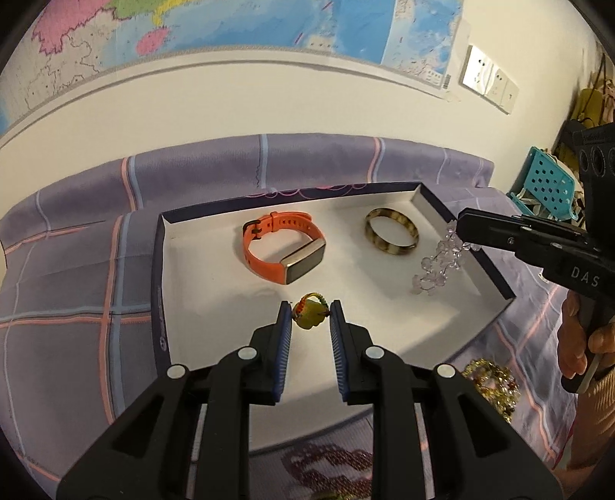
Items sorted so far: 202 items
Prompt: Is the dark-rimmed white tray seen at (215, 292) less than 11 centimetres from the camera? (yes/no)
Response: no

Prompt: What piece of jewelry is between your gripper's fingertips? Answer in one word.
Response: Ring

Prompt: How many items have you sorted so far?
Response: I have sorted 202 items so far.

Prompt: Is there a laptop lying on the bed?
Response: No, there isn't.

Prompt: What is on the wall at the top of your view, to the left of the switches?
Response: It is a colorful map.

Prompt: Which one is farther, camera-wise: the spot at (211, 203) or the spot at (339, 226)?
Response: the spot at (339, 226)

